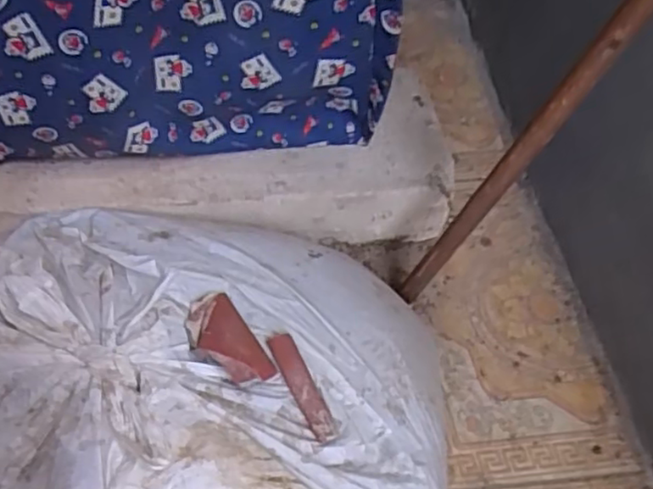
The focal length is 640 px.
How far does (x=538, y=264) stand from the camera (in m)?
0.823

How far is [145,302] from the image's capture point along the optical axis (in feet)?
1.831

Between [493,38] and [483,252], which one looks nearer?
[483,252]

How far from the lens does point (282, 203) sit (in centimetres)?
70.4

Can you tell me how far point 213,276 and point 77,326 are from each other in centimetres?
13.2

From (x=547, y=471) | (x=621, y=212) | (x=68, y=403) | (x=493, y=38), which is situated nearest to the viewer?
(x=68, y=403)

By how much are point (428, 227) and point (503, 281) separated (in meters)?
0.112

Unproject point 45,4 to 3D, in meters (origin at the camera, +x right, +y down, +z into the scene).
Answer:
(-0.218, -0.183, 0.496)

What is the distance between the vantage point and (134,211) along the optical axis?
651 mm

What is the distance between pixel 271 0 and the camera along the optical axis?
547 millimetres

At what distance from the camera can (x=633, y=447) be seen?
685 millimetres

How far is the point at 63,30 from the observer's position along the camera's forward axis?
0.516 meters

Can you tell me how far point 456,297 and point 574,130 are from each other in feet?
0.780

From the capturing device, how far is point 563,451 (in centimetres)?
67.3

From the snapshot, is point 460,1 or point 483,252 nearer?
point 483,252

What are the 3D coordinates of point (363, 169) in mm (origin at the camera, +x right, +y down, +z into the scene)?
(36, -78, 736)

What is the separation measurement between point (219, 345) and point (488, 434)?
312 mm

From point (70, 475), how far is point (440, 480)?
0.308m

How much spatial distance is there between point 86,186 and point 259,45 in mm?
237

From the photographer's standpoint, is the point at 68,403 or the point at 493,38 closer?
the point at 68,403

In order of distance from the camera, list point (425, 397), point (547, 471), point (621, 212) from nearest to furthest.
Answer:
point (425, 397) < point (547, 471) < point (621, 212)

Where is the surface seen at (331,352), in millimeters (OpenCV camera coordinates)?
(2, 99, 569)

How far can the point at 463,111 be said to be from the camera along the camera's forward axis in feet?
3.193
